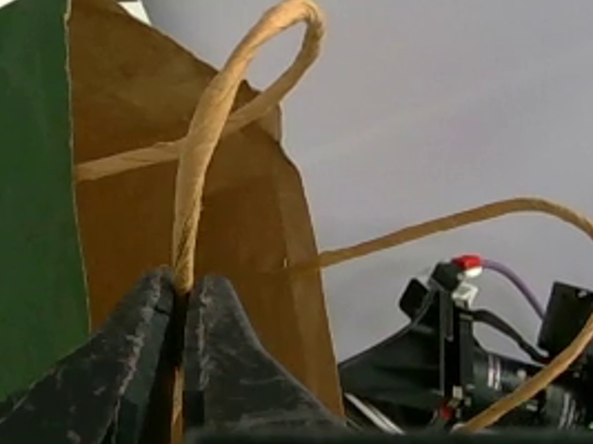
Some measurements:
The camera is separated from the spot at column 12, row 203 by 21.2 centimetres.
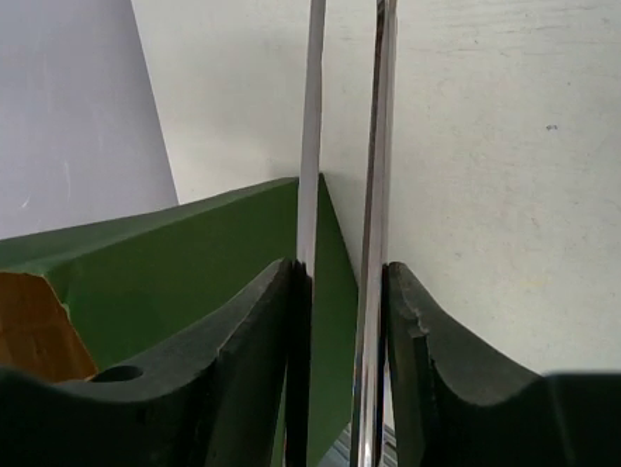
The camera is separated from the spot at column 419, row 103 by 38.6 centimetres.
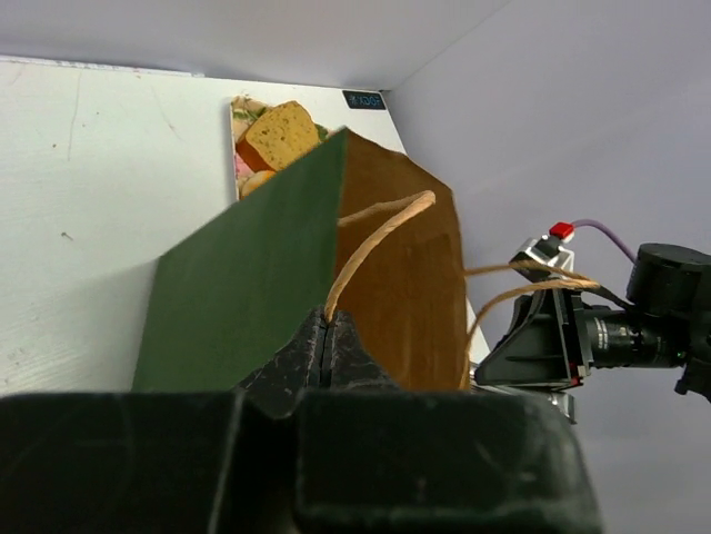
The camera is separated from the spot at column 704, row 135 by 57.6 centimetres.
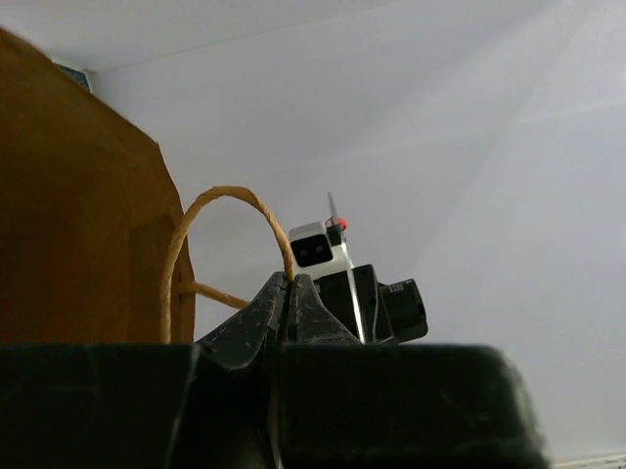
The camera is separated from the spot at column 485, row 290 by 78.4 centimetres.
